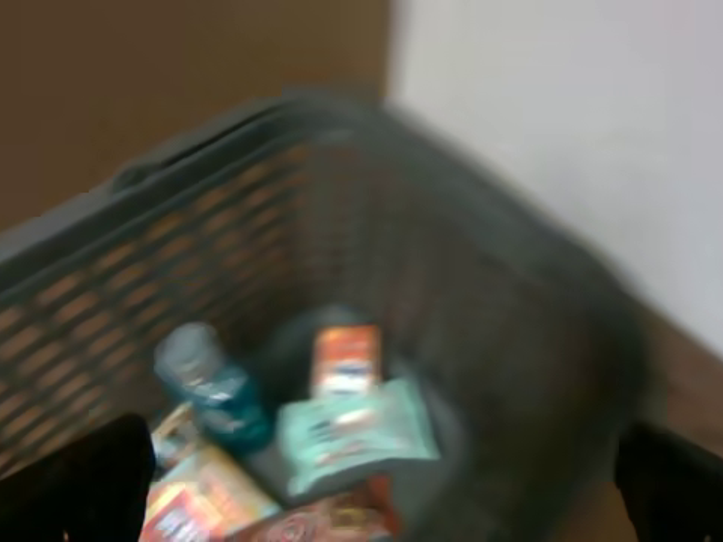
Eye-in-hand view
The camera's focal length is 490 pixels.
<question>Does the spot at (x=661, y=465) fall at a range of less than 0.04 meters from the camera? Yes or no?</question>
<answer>No.</answer>
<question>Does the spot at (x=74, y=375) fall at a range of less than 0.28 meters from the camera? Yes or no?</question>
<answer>No.</answer>
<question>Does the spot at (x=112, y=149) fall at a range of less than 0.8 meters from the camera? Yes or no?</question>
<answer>Yes.</answer>
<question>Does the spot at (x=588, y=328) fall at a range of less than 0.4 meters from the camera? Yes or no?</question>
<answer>Yes.</answer>
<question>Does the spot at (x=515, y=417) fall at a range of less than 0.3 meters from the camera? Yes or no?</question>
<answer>No.</answer>
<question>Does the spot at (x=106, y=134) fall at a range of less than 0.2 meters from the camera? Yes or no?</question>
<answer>No.</answer>
